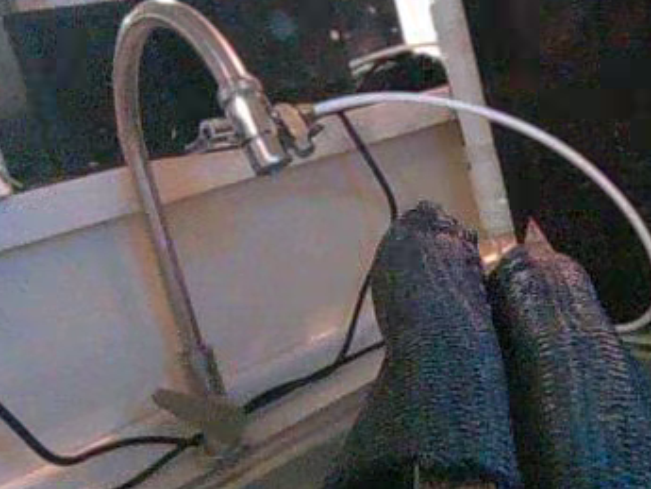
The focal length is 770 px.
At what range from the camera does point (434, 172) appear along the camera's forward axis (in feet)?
2.61

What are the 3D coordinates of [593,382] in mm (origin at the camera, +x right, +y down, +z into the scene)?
(24, 12, 65)

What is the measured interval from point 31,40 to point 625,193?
502mm

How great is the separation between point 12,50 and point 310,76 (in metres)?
0.27

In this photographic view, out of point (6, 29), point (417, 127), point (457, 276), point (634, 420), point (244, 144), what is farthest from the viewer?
point (417, 127)

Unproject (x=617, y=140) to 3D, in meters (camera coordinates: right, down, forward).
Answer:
(0.230, -0.081, 0.576)

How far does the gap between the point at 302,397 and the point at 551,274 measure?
0.61 metres

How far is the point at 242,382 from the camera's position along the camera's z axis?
2.230 ft

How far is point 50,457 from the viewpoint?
20.07 inches

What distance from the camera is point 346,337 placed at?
707 mm

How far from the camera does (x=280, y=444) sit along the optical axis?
609mm

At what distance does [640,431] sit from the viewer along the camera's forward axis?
0.06 m

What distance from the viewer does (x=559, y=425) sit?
0.208ft

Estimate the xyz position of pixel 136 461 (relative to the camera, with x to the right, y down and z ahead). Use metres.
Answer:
(-0.143, 0.168, 0.611)

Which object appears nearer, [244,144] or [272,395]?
[244,144]

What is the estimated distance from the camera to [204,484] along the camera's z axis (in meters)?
0.58

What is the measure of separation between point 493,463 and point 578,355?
0.053 feet

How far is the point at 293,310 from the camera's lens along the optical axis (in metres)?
0.71

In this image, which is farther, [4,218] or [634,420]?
[4,218]

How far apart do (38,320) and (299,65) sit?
348 mm

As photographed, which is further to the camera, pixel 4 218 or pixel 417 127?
pixel 417 127

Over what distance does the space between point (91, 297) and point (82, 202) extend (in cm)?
7.2

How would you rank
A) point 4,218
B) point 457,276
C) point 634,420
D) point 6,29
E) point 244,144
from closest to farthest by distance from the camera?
point 634,420 → point 457,276 → point 244,144 → point 4,218 → point 6,29
